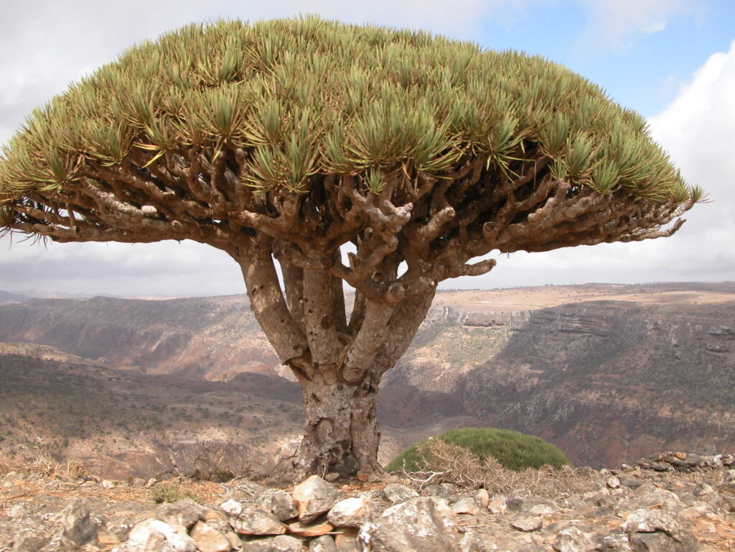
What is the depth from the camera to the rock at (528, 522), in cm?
431.2
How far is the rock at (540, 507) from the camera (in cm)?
487.5
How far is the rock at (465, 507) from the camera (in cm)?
488.3
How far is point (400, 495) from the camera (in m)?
5.199
